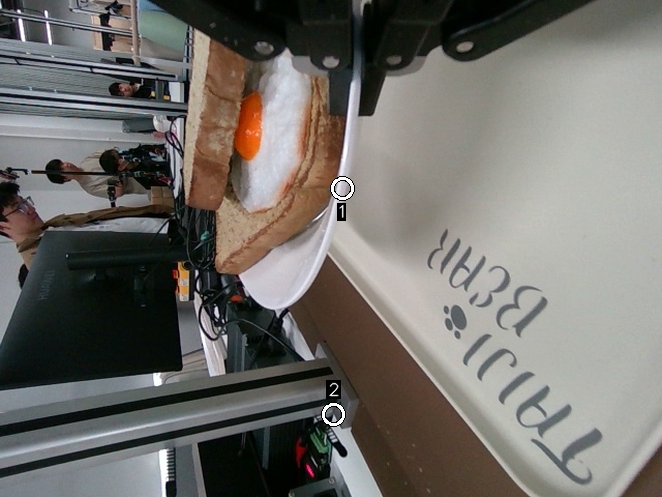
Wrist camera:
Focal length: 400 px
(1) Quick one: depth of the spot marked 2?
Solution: About 15.3 inches.
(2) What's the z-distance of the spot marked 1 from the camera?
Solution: 5.7 inches from the camera.
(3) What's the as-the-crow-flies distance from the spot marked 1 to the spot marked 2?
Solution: approx 12.1 inches
